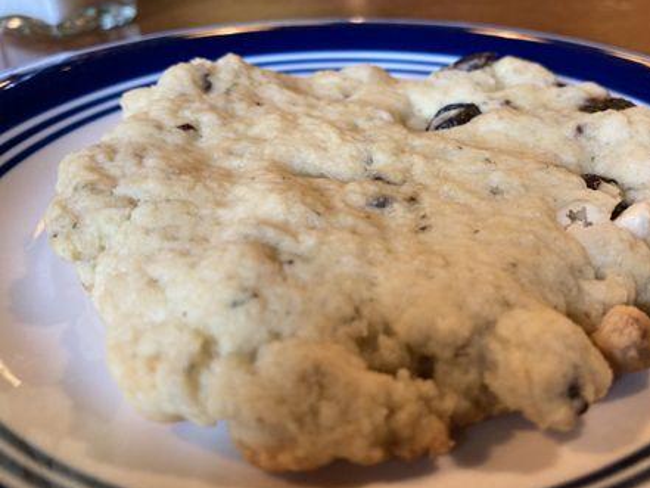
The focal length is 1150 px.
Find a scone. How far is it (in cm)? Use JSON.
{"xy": [382, 248], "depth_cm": 18.4}
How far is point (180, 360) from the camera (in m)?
0.168
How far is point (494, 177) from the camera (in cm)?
20.3
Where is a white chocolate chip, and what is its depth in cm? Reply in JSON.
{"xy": [581, 214], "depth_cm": 19.7}
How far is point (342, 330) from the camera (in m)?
0.172
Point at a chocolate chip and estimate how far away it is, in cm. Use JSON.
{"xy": [453, 117], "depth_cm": 22.5}
